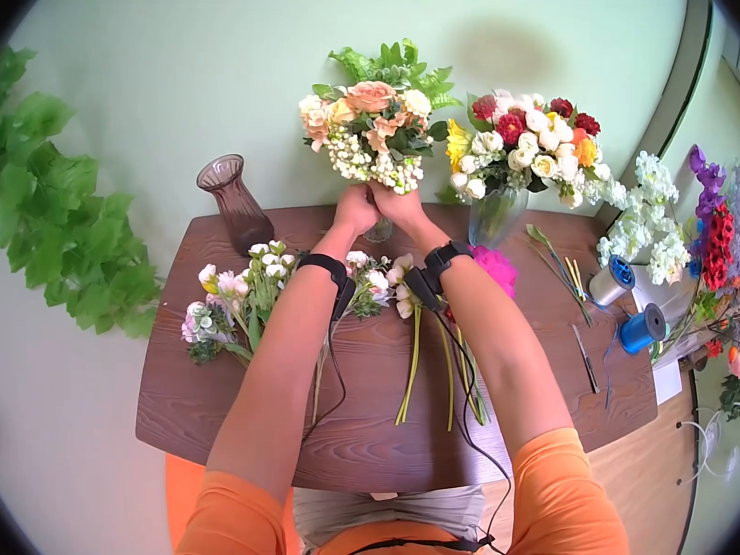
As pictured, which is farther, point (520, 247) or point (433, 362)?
point (520, 247)

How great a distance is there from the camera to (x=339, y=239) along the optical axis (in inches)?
15.86

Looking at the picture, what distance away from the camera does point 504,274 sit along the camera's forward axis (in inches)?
18.51

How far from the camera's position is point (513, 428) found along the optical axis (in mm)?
227

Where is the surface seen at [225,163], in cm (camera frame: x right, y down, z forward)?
(-27.6, -21.6, 45.9)

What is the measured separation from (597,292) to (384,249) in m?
0.517

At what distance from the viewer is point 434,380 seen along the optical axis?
0.444m

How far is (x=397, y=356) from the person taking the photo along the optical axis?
469 millimetres

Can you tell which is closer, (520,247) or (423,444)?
(423,444)

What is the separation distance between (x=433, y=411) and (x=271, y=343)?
0.948ft

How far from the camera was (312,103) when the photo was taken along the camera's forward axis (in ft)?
1.170

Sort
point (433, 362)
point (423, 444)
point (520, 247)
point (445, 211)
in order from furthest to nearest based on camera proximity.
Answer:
point (445, 211) > point (520, 247) > point (433, 362) > point (423, 444)

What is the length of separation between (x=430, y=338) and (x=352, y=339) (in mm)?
136

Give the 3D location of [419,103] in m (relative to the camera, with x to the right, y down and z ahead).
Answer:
(0.063, -0.226, 0.313)

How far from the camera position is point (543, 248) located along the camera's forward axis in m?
0.580

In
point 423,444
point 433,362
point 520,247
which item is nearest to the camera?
point 423,444

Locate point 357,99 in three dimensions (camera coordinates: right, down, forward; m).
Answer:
(-0.017, -0.234, 0.322)

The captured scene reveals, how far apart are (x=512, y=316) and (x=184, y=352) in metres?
0.581

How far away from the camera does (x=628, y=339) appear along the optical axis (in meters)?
0.438

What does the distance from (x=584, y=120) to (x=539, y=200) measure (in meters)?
0.389

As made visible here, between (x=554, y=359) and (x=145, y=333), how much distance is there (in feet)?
3.044

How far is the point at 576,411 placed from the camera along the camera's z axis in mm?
393
